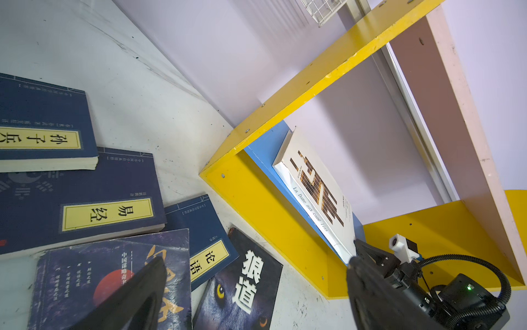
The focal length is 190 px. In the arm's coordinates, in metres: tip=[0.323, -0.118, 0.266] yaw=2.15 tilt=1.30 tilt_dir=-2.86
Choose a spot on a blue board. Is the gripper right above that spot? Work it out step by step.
Blue board: pixel (262, 150)
Where the gripper would land: (112, 307)
Gap right in the image ≈ 0.113 m
Gap up in the image ≈ 0.221 m
Image right, in the arm's axes = (cos(yaw), sin(yaw)) = (cos(2.15), sin(2.15)) = (-0.547, 0.837)
Image up, in the arm's axes = (-sin(yaw), cos(yaw)) = (-0.837, -0.547)
Move = gap right × image right + gap up × image up = 0.113 × (-0.547, 0.837) + 0.221 × (-0.837, -0.547) = (-0.247, -0.026) m
New position = tip + move = (0.323, -0.118) + (-0.247, -0.026) = (0.076, -0.144) m
Length of the move = √((-0.247)² + (-0.026)²) = 0.248 m
Lined up (within 0.02 m)? 0.248 ≥ 0.02, so no
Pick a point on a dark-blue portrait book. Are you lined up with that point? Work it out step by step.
Dark-blue portrait book: pixel (193, 214)
Where the gripper would land: (112, 307)
Gap right in the image ≈ 0.073 m
Gap up in the image ≈ 0.133 m
Image right, in the arm's axes = (cos(yaw), sin(yaw)) = (cos(2.15), sin(2.15)) = (-0.547, 0.837)
Image up, in the arm's axes = (-sin(yaw), cos(yaw)) = (-0.837, -0.547)
Move = gap right × image right + gap up × image up = 0.073 × (-0.547, 0.837) + 0.133 × (-0.837, -0.547) = (-0.151, -0.012) m
New position = tip + move = (0.323, -0.118) + (-0.151, -0.012) = (0.172, -0.130) m
Length of the move = √((-0.151)² + (-0.012)²) = 0.151 m
Lined up (within 0.02 m)? 0.151 ≥ 0.02, so no
